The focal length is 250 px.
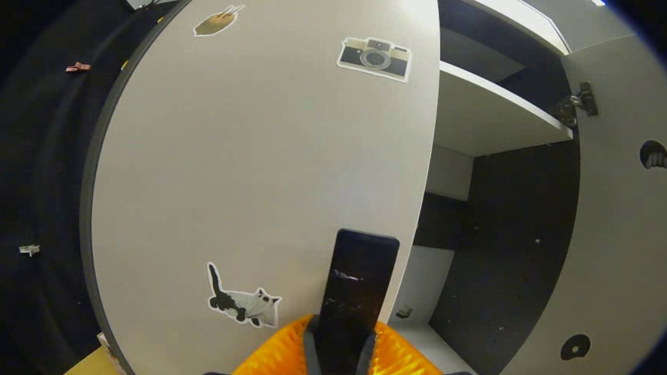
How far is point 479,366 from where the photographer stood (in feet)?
0.811

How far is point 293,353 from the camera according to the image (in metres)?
0.086

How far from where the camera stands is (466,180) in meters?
0.488

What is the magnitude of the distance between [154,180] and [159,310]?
0.116 m

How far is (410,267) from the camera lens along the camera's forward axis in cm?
48.3

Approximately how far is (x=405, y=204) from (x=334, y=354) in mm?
111

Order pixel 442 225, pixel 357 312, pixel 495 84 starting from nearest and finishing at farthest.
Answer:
pixel 357 312 < pixel 495 84 < pixel 442 225

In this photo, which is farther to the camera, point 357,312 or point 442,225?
point 442,225

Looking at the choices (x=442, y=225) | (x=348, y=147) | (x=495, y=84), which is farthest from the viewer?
(x=442, y=225)

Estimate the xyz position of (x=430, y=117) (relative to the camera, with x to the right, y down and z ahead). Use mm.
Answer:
(65, -55, 150)

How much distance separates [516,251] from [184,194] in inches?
16.62

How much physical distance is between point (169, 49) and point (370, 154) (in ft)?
0.640

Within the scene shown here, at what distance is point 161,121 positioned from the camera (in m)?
0.139

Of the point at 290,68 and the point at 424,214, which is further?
the point at 424,214

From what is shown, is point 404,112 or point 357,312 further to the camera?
point 404,112

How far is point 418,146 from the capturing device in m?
0.149

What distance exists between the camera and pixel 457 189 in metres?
0.490

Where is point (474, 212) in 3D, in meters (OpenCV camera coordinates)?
(0.287, 0.053, 0.440)

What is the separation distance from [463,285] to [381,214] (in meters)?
0.394

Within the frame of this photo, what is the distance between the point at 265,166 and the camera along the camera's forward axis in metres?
0.144

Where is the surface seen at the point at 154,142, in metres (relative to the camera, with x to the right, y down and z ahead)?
(-0.127, -0.039, 0.138)

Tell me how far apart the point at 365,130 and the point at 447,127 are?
27.7cm

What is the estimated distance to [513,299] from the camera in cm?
25.8
